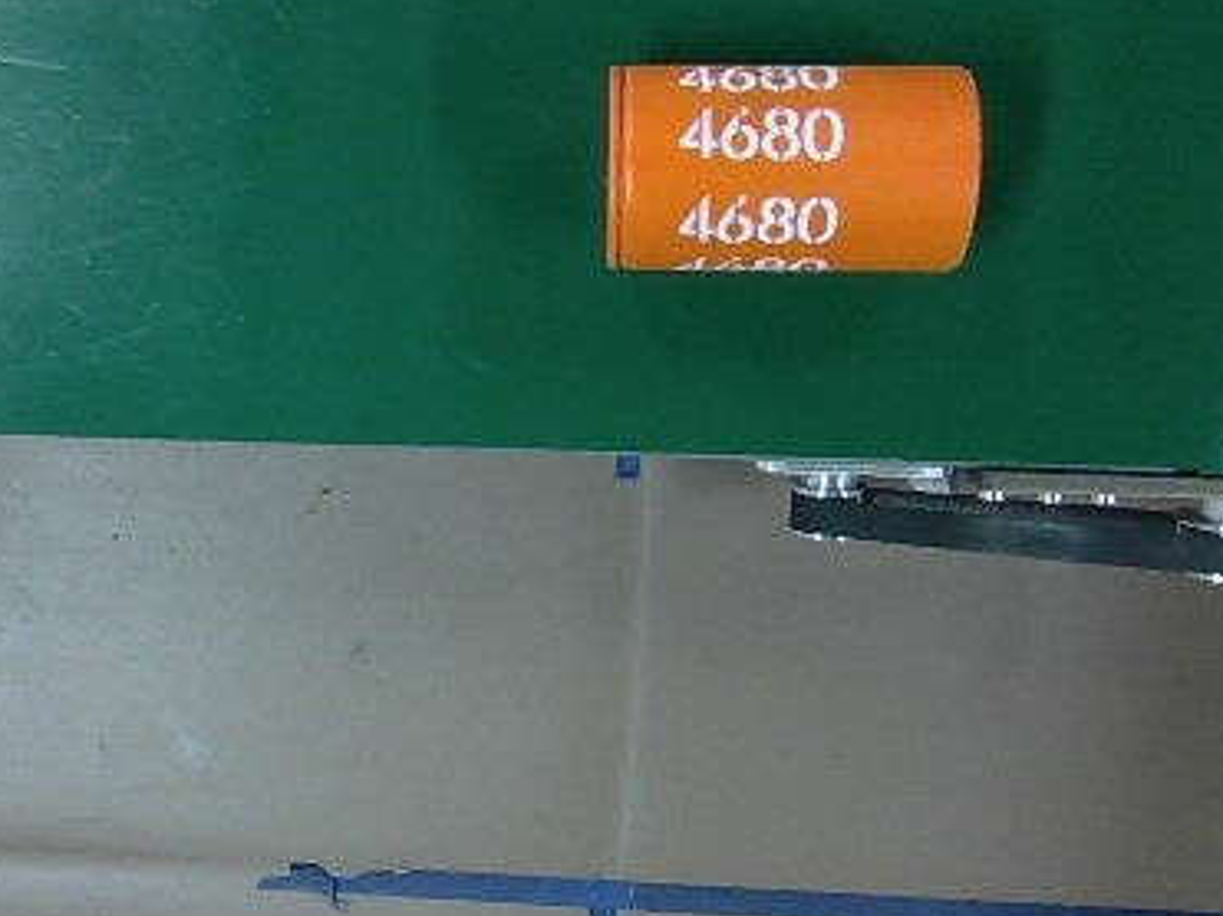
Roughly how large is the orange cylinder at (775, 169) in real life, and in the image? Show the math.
Actual size: about 8.2 cm
Edges: (611, 169), (980, 169)
Size in pixels = 980 - 611 = 369 px
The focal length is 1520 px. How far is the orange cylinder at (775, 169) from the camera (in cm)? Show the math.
Depth = focal length * actual size / size in pixels = 1520 * 8.2 / 369 = 33.8 cm
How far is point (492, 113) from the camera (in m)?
0.369
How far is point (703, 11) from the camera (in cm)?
36.2
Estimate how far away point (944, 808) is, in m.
0.485
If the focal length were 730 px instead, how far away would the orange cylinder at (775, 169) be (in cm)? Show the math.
Depth = focal length * actual size / size in pixels = 730 * 8.2 / 369 = 16.2 cm
